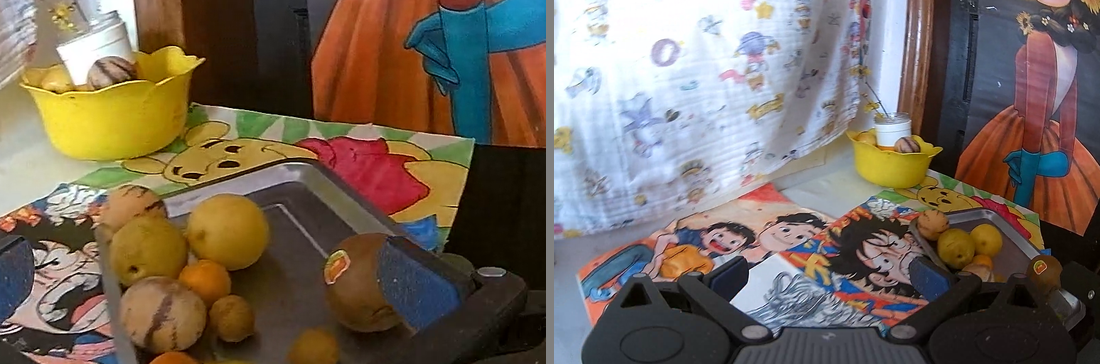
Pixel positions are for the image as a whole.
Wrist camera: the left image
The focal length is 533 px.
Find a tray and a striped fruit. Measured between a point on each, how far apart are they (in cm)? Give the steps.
Tray: at (292, 192), depth ≈ 45.6 cm
Striped fruit: at (111, 71), depth ≈ 53.1 cm
Offset in the image plane ≈ 20.4 cm
Depth offset = 53.1 - 45.6 = 7.5 cm
Distance = √(offset in the image plane² + depth offset²) = √(20.4² + 7.5²) = 21.7 cm
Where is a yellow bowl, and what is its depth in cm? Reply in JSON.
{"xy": [121, 119], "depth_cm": 55.7}
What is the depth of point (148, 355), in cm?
28.2
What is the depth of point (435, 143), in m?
0.553
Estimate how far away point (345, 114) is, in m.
0.879
